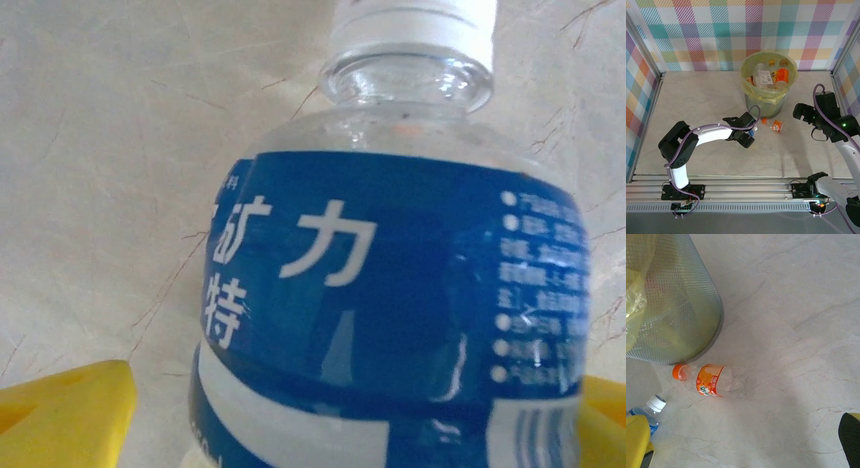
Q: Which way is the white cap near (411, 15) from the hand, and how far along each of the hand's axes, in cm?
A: 1.7 centimeters right; 7.8 centimeters up; 0.9 centimeters forward
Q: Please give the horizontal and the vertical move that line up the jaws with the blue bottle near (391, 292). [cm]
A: 0.9 centimeters right; 4.8 centimeters up
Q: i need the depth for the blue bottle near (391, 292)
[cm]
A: 4.3 centimeters
